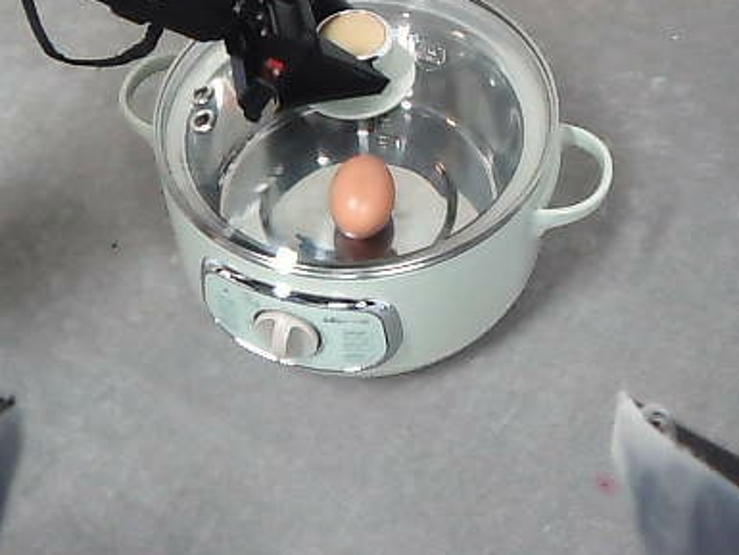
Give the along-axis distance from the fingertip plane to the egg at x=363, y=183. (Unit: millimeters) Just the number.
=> 409
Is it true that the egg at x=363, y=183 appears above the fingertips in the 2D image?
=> yes
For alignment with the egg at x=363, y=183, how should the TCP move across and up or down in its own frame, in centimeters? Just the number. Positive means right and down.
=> (1.7, 8.4)
